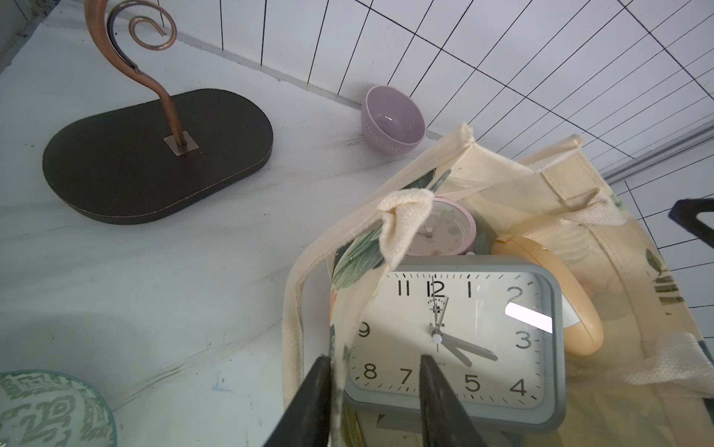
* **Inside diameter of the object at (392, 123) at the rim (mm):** 103
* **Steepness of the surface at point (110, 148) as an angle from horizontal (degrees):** 1
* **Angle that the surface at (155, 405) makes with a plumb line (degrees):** 90
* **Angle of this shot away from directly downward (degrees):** 33
